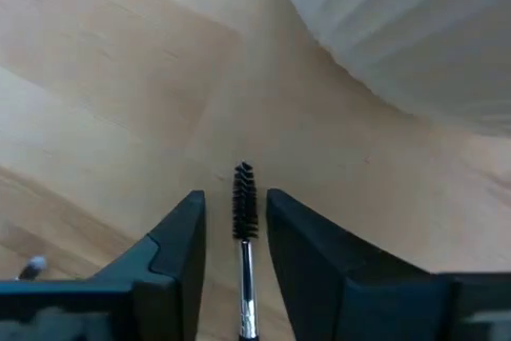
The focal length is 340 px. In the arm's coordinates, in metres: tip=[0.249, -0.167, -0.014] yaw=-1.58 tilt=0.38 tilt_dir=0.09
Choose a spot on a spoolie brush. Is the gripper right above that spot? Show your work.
Spoolie brush: pixel (243, 267)
Going straight down, the gripper lands at: (242, 206)
Offset right in the image ≈ 0.000 m
Offset up in the image ≈ -0.019 m
Image right, in the arm's axes = (cos(yaw), sin(yaw)) = (cos(-1.58), sin(-1.58)) = (-0.009, -1.000)
Image up, in the arm's axes = (-sin(yaw), cos(yaw)) = (1.000, -0.009)
Move = offset right × image right + offset up × image up = 0.000 × (-0.009, -1.000) + (-0.019) × (1.000, -0.009) = (-0.019, 0.000) m
Goal = tip + move = (0.249, -0.167) + (-0.019, 0.000) = (0.230, -0.167) m
Distance to move = √((-0.019)² + 0.000²) = 0.019 m
Lined up (within 0.02 m)? 0.019 < 0.02, so yes
